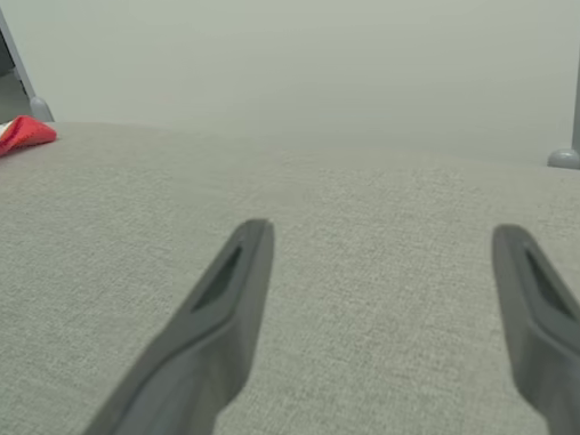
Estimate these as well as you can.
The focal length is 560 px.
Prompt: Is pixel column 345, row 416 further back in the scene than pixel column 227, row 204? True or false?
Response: false

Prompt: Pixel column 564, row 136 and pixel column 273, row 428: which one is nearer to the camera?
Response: pixel column 273, row 428

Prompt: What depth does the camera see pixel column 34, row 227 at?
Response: 0.400 m

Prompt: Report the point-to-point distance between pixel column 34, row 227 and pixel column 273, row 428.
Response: 0.253 m

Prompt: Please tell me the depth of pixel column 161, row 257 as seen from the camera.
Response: 0.337 m

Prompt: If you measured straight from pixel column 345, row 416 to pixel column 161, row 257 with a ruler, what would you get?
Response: 0.163 m

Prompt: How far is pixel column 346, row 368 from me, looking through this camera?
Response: 0.235 m

